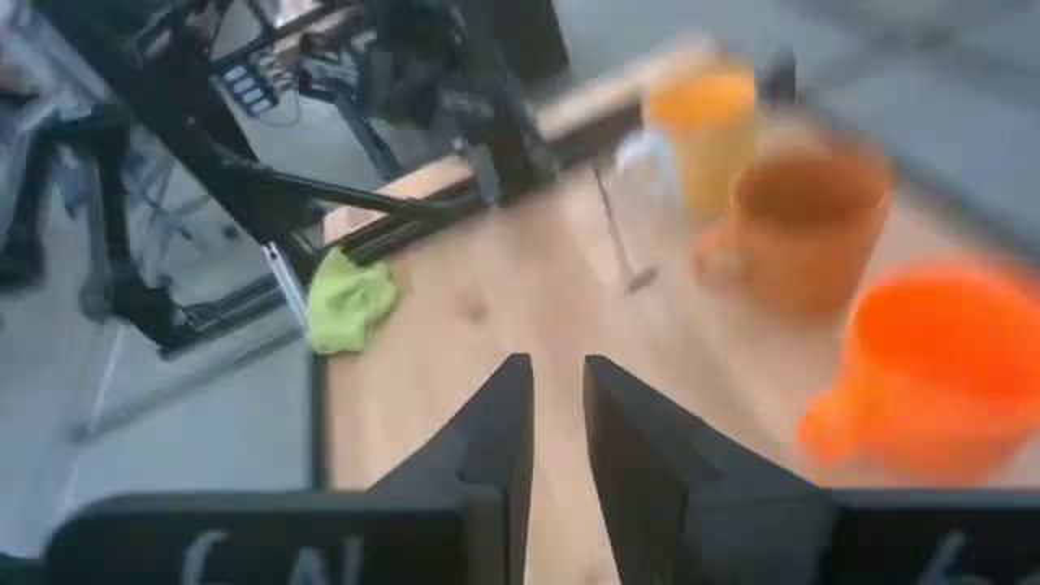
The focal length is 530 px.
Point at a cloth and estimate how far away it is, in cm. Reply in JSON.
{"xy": [351, 301], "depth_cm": 73.1}
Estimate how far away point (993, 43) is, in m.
1.921
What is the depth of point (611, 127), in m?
0.842
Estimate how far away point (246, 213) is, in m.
0.722
